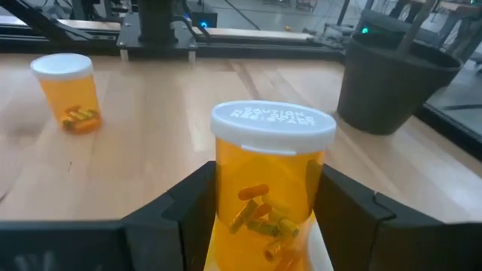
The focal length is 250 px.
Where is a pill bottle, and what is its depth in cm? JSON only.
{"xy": [273, 135], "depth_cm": 7.7}
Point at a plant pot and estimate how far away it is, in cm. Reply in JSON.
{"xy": [390, 83], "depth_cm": 26.2}
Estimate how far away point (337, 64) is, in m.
0.516
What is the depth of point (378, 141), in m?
0.305
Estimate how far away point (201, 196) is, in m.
0.076
